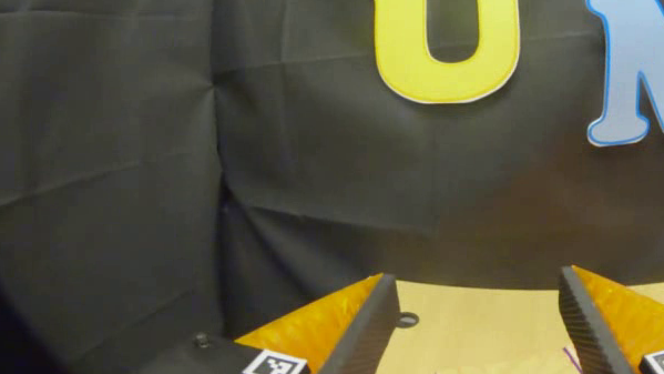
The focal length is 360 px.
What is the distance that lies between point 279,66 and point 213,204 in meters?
0.453

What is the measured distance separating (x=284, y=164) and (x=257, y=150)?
0.094 meters

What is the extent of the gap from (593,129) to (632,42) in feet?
0.651

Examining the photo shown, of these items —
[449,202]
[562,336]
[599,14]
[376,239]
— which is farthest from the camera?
[376,239]

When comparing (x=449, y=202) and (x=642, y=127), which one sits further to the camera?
(x=449, y=202)

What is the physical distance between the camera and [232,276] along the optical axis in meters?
1.010

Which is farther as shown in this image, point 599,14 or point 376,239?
point 376,239

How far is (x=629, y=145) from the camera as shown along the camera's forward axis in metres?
0.455

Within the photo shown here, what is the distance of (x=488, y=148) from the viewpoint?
1.962ft

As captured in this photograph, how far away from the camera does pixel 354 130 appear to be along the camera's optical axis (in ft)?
2.415

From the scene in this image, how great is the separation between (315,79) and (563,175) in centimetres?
56.3

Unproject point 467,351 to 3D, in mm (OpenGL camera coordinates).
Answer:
(199, -344, -545)

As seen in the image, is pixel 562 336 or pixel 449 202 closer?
pixel 562 336

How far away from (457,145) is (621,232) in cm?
38.5

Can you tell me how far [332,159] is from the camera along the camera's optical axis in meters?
0.786

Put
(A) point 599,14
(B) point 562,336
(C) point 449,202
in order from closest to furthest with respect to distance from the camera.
1. (A) point 599,14
2. (B) point 562,336
3. (C) point 449,202

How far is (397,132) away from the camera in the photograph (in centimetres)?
68.5

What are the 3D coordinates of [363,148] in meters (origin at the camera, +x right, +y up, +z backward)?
(0.065, 0.091, -0.737)

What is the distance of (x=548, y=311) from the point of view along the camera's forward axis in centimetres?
57.1

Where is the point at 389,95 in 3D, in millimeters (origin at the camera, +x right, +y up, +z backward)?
(110, 202, -671)

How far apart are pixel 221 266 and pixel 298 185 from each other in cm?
37.7

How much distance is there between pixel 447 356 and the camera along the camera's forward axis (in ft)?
1.790

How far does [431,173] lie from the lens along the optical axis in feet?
2.208
